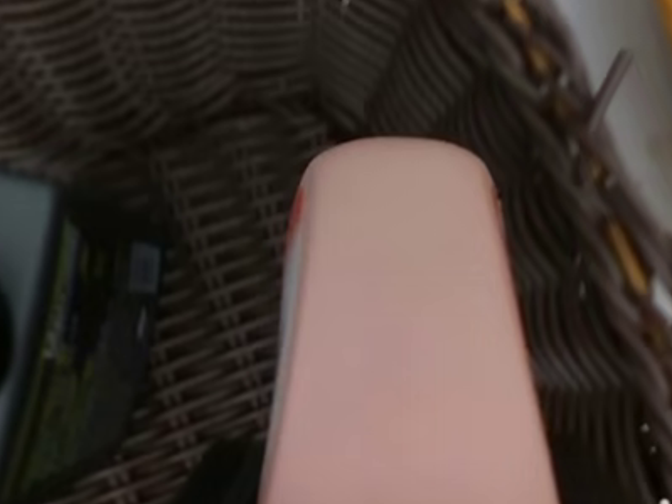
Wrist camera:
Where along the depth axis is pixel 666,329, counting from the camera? Pixel 666,329 sits about 0.190 metres away.
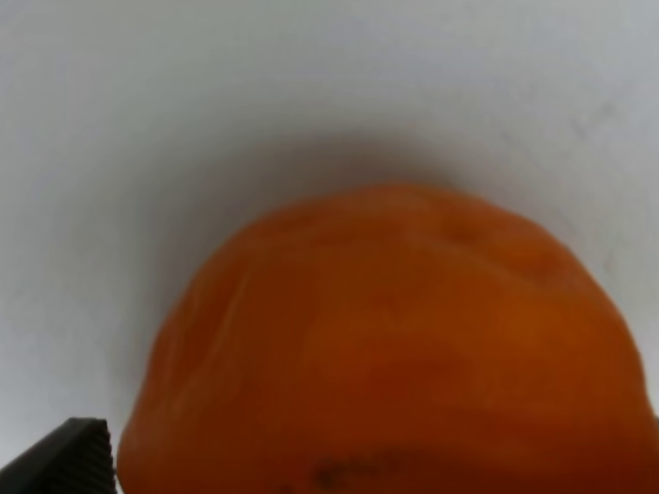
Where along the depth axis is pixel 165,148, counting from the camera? Pixel 165,148 sits about 0.115 metres away.
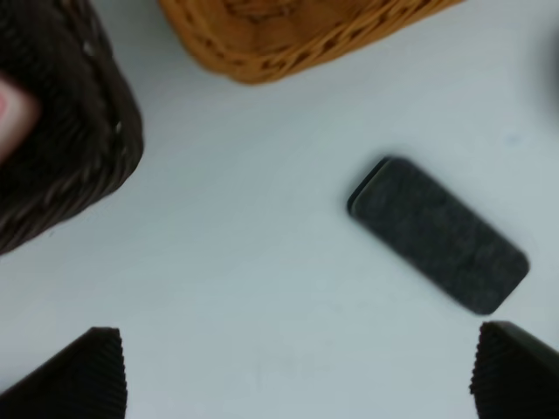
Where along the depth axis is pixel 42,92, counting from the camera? Pixel 42,92 sits about 0.276 metres away.
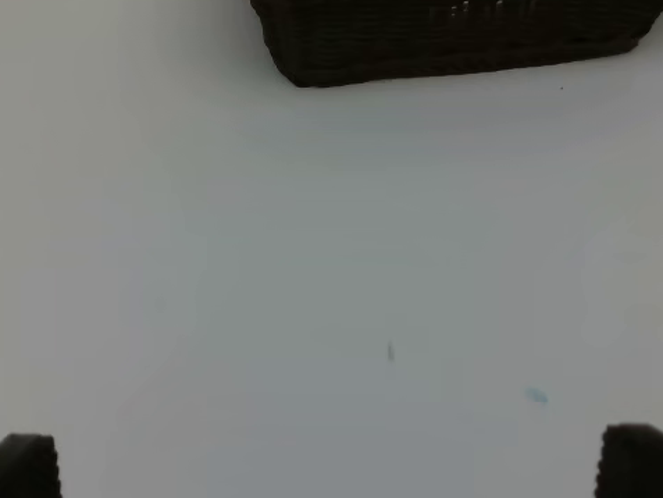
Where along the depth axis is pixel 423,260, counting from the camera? Pixel 423,260 sits about 0.460 metres away.
